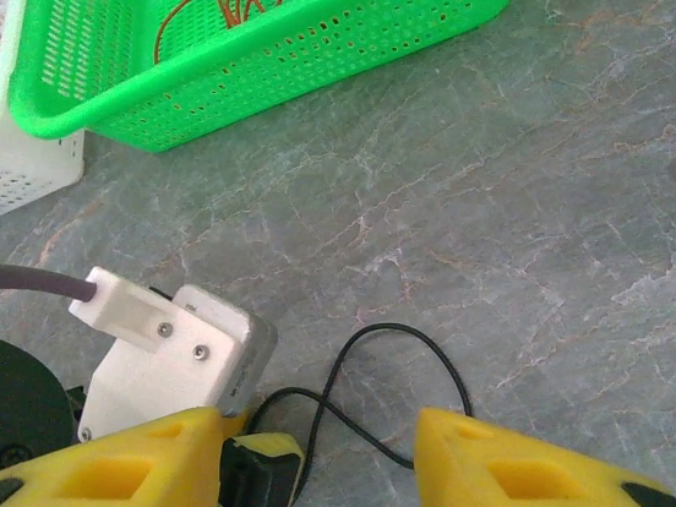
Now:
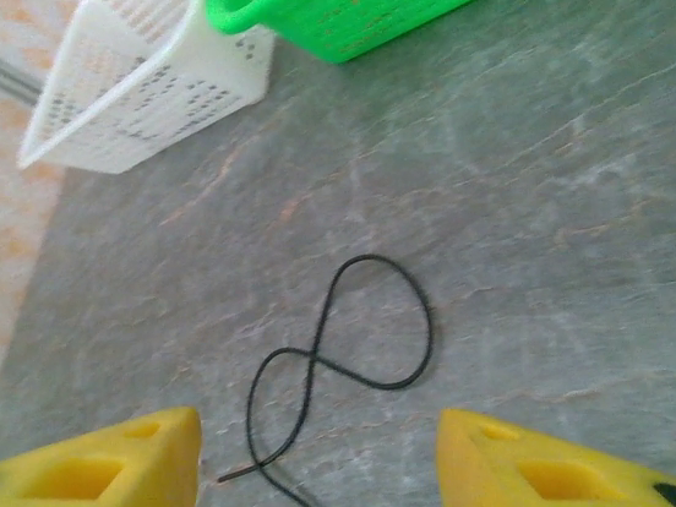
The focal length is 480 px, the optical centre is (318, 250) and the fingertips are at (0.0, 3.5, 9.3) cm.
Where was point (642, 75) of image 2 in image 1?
[400, 185]
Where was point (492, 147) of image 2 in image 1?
[301, 239]
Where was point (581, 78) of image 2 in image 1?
[360, 184]
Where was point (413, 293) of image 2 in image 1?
[252, 372]
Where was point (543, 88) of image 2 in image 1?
[334, 190]
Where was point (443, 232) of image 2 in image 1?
[270, 315]
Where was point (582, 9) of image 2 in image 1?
[355, 125]
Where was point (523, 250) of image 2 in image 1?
[334, 328]
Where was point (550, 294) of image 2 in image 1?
[356, 363]
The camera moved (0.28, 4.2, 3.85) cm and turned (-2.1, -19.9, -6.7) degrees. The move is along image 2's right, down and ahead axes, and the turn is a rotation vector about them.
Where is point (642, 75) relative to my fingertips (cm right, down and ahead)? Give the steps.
Match in image 1: (400, 185)
Lens distortion: small
Without the rotation = (400, 185) rotated by (2.1, 19.9, 6.7) degrees = (601, 179)
Disparity in y = 179 - 75 = 104 px
Pixels from centre = 179 - 250 = -71 px
Depth = (focal length * move down - pixels from centre * move ahead) / disparity = (480 * 4.2 - (-71) * 3.85) / 104 = (2016 - (-273.35)) / 104 = 2289.35 / 104 = 22.0 cm
Right of the camera ~ 15.0 cm
Down from the camera ~ -8.1 cm
Offset = (right, down, depth) - fingertips = (15.0, -8.1, 22.0) - (0.0, 3.5, 9.3) = (15.0, -11.6, 12.7) cm
If I closed now, would that point be between the fingertips? no
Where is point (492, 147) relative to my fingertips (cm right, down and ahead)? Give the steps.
Match in image 1: (301, 239)
Lens distortion: small
Without the rotation = (301, 239) rotated by (2.1, 19.9, 6.7) degrees = (475, 228)
Disparity in y = 228 - 147 = 81 px
Pixels from centre = 228 - 250 = -22 px
Depth = (focal length * move down - pixels from centre * move ahead) / disparity = (480 * 4.2 - (-22) * 3.85) / 81 = (2016 - (-84.7)) / 81 = 2100.7 / 81 = 25.9 cm
Right of the camera = (x - centre x) * depth / focal length = (492 - 318) * 25.9 / 480 = 9.4 cm
Down from the camera = (y - centre y) * depth / focal length = (147 - 250) * 25.9 / 480 = -5.6 cm
Offset = (right, down, depth) - fingertips = (9.4, -5.6, 25.9) - (0.0, 3.5, 9.3) = (9.4, -9.1, 16.6) cm
If I closed now, would that point be between the fingertips? no
